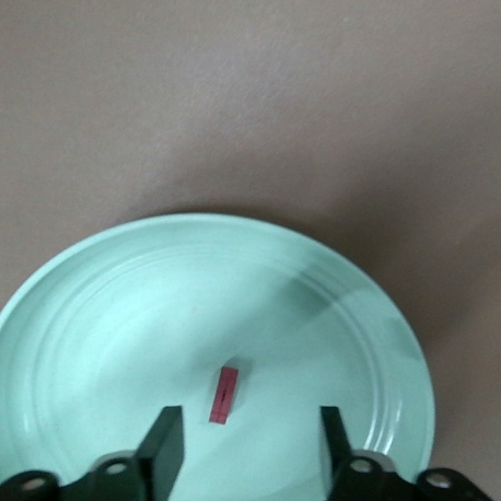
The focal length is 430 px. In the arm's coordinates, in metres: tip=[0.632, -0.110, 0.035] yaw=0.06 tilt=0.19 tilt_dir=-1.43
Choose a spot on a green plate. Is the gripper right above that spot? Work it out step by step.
Green plate: at (66, 327)
Where the gripper would land: (253, 380)
Gap right in the image: about -0.080 m
Gap up in the image: about 0.031 m
Image right, in the arm's axes = (cos(yaw), sin(yaw)) = (cos(0.06), sin(0.06)) = (0.998, 0.060)
Image up, in the arm's axes = (-sin(yaw), cos(yaw)) = (-0.060, 0.998)
Move = gap right * image right + gap up * image up = -0.080 * (0.998, 0.060) + 0.031 * (-0.060, 0.998) = (-0.082, 0.026) m
Goal = tip + move = (0.632, -0.110) + (-0.082, 0.026) = (0.550, -0.084) m
Distance to move = sqrt((-0.082)^2 + 0.026^2) = 0.086 m
Lined up (within 0.02 m)? 0.086 >= 0.02, so no
